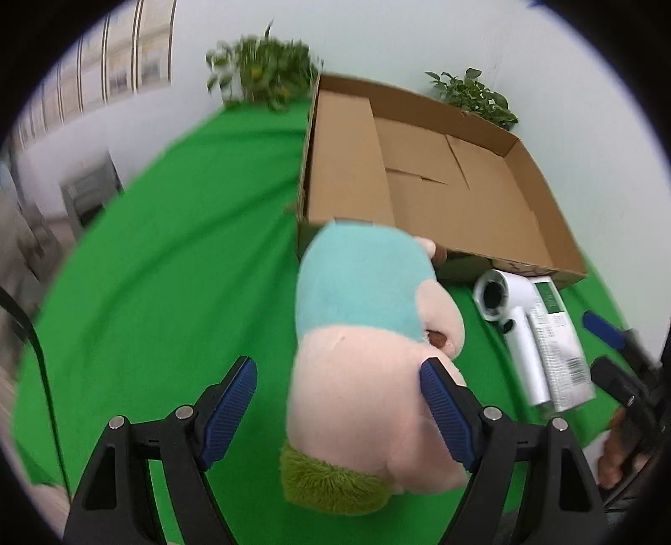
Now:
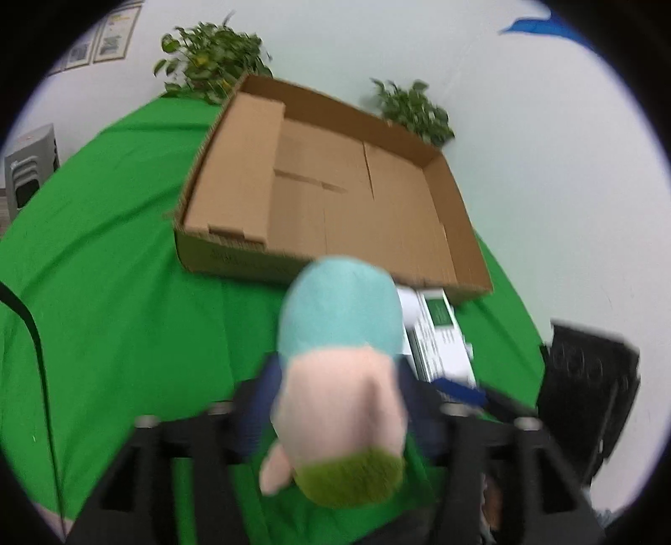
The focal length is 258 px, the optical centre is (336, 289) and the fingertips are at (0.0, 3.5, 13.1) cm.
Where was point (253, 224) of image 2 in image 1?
[377, 214]
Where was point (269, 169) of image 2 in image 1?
[379, 162]
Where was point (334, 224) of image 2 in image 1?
[440, 216]
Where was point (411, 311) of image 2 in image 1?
[525, 297]
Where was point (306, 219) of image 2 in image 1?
[414, 211]
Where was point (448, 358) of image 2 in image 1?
[562, 343]
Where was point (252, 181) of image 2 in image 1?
[364, 173]
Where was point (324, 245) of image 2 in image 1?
[436, 234]
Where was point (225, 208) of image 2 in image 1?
[345, 200]
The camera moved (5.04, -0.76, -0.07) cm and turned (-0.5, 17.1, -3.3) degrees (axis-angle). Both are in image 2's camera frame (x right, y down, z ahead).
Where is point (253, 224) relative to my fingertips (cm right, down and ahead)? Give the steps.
In image 1: (377, 214)
Lens distortion: too large to triangulate
Depth by eye ≈ 22.1 cm
Right of the camera ≈ -7.6 cm
Down from the camera ≈ -5.9 cm
From the fingertips = (right, down, depth) − fingertips = (-7.6, -5.9, 22.1) − (0.0, 3.5, 13.1) = (-7.6, -9.4, 9.0) cm
Would the fingertips close on that exact spot? no
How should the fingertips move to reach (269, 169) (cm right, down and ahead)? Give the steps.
In image 1: (379, 162)
Lens distortion: too large to triangulate
Depth by eye ≈ 25.9 cm
Right of the camera ≈ -7.4 cm
Down from the camera ≈ -13.3 cm
From the fingertips = (right, down, depth) − fingertips = (-7.4, -13.3, 25.9) − (0.0, 3.5, 13.1) = (-7.4, -16.8, 12.8) cm
Would the fingertips close on that exact spot? no
